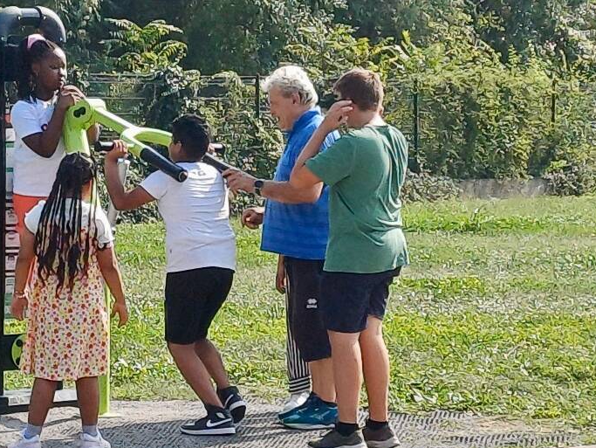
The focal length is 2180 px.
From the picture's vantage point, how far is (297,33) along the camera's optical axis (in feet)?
147

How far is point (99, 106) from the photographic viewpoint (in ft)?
37.0

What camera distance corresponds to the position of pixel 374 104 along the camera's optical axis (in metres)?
10.4

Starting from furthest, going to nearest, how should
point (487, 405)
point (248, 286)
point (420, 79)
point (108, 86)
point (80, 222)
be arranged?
point (420, 79) > point (108, 86) > point (248, 286) > point (487, 405) > point (80, 222)

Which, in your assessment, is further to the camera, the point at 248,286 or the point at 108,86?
the point at 108,86

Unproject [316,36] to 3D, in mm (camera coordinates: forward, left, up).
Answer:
(44304, -372, 3810)

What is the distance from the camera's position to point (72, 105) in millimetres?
11049

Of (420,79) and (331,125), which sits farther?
(420,79)

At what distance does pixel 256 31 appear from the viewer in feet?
147

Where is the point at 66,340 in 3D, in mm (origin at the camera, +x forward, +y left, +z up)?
(10240, 1086, -545)

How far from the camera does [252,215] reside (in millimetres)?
11600

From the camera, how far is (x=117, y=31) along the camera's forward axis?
4326 centimetres

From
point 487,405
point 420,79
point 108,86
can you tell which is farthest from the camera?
point 420,79

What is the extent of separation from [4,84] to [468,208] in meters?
23.7

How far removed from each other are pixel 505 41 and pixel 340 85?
46.7 meters

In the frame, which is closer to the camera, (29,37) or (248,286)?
(29,37)

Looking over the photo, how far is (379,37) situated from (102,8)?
964cm

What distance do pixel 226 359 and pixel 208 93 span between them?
784 inches

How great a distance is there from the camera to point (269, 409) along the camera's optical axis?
12427 mm

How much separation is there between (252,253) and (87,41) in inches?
830

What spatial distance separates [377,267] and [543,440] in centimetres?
141

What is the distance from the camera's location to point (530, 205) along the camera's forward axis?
36.3 meters

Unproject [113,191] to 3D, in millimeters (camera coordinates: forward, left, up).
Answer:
(10836, 919, 160)
